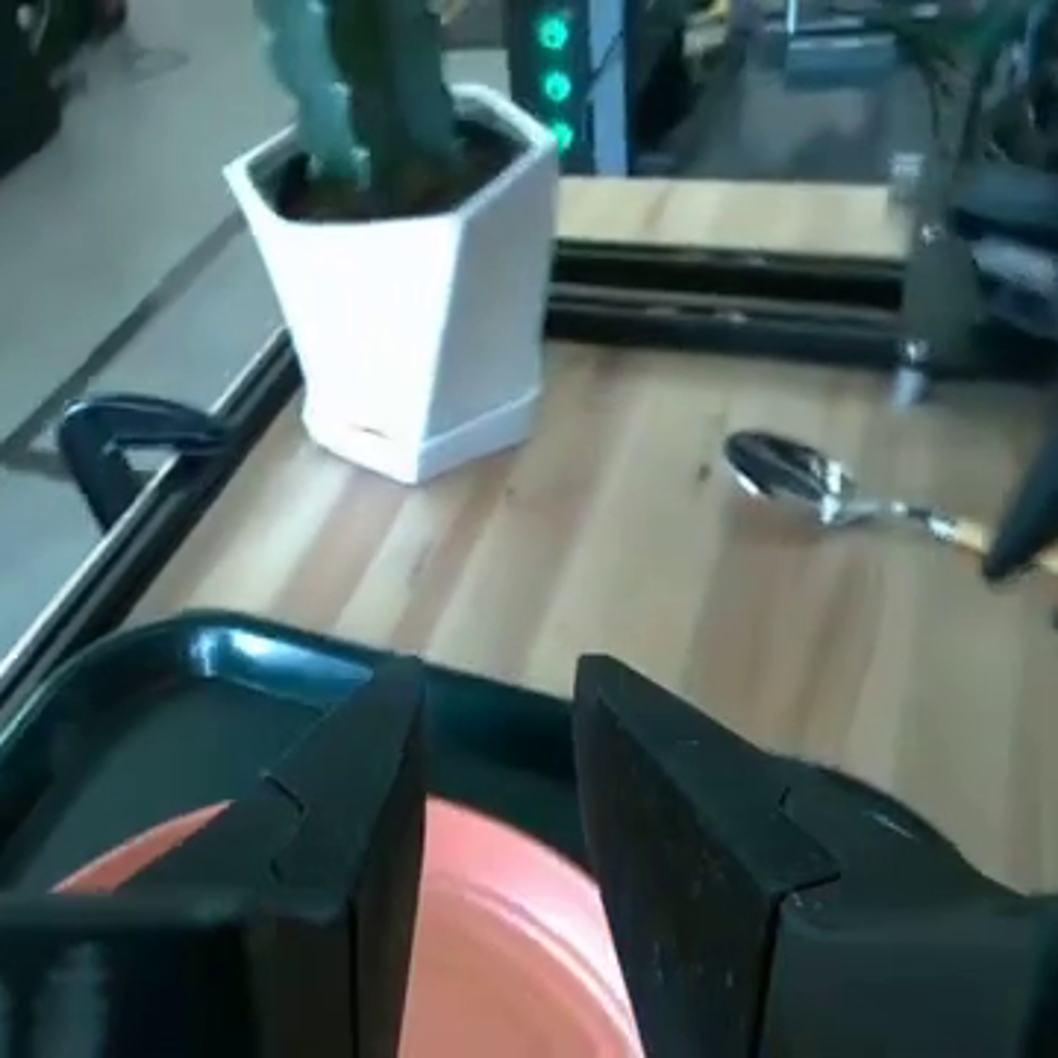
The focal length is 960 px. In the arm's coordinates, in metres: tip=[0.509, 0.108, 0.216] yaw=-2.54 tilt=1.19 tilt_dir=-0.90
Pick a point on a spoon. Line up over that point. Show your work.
Spoon: at (821, 486)
Spot straight below the gripper: below the picture
Gap right in the picture ≈ 0.129 m
Gap up in the picture ≈ 0.252 m
Picture right, in the arm's axes = (cos(yaw), sin(yaw)) = (cos(-2.54), sin(-2.54)) = (-0.824, -0.566)
Picture up, in the arm's axes = (-sin(yaw), cos(yaw)) = (0.566, -0.824)
Move = gap right * picture right + gap up * picture up = 0.129 * (-0.824, -0.566) + 0.252 * (0.566, -0.824) = (0.036, -0.281) m
Goal = tip + move = (0.509, 0.108) + (0.036, -0.281) = (0.545, -0.173) m
Distance to move = sqrt(0.036^2 + (-0.281)^2) = 0.283 m
Lined up before moving (within 0.02 m)? 0.283 >= 0.02, so no
